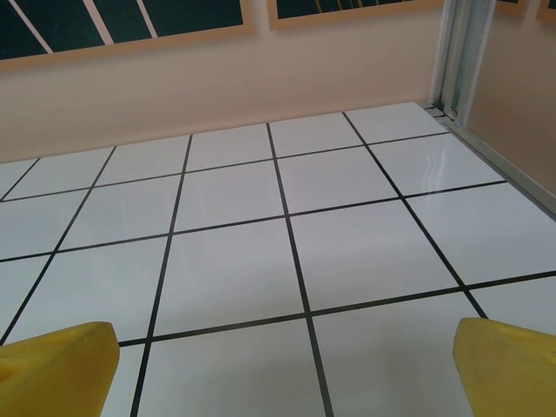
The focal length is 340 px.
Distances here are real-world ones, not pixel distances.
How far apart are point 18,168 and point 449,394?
0.505 metres

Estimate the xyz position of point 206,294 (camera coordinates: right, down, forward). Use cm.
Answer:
(-4.9, 5.6, 23.4)

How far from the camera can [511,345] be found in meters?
0.072

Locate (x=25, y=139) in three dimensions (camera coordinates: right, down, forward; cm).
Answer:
(-34.6, -10.0, 46.5)

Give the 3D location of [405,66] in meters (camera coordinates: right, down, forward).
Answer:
(0.174, -0.198, 0.464)

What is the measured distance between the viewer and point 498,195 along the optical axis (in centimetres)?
28.1

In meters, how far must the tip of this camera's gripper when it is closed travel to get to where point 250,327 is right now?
0.124

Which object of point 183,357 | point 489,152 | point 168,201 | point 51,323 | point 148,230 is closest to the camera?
point 183,357

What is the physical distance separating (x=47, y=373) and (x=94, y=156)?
1.364 ft

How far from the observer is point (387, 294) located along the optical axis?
0.714 feet

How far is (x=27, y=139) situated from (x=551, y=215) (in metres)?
0.598

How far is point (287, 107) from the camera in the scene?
0.478 metres

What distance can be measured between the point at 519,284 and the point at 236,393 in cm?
18.2

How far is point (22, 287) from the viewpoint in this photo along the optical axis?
259 millimetres

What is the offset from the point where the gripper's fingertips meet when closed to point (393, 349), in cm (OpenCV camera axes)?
(6.2, 4.2, 9.5)

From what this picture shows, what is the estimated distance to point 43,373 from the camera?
0.067 metres

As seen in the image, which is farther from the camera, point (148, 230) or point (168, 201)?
point (168, 201)

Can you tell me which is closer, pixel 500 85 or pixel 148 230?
pixel 148 230

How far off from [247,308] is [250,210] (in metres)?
0.104

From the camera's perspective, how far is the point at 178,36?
414 mm

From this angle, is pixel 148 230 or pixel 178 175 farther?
pixel 178 175

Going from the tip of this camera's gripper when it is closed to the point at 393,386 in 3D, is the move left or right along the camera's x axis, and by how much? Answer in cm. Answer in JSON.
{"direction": "right", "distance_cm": 5.7}

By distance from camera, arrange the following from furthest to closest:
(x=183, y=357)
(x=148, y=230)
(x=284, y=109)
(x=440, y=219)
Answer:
(x=284, y=109), (x=148, y=230), (x=440, y=219), (x=183, y=357)

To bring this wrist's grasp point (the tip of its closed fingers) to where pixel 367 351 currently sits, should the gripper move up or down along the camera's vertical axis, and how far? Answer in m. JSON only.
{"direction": "down", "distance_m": 0.043}

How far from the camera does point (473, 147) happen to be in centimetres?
36.0

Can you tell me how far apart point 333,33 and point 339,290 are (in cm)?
34.6

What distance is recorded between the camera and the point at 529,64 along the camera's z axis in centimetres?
35.4
